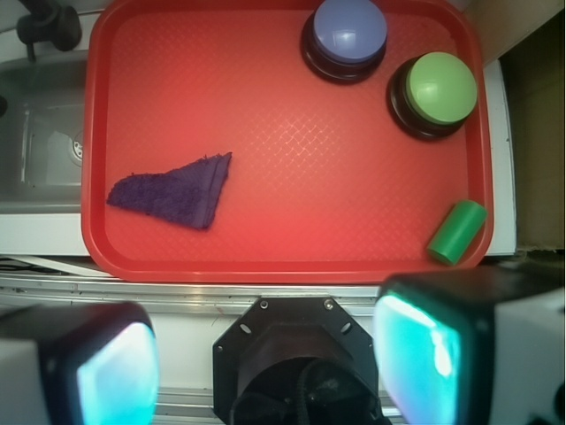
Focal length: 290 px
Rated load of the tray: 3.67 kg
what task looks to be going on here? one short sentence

The robot seems to be getting ready to handle objects on a tray.

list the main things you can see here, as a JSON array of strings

["red tray", "dark purple cloth", "purple-blue button with dark base", "green button with dark base", "green cylinder", "grey sink", "robot gripper"]

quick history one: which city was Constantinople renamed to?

Istanbul

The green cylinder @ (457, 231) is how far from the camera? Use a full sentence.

The green cylinder @ (457, 231) is at a depth of 276 millimeters.

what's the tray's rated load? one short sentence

The tray's rated load is 3.67 kg.

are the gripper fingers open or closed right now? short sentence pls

The gripper fingers are open.

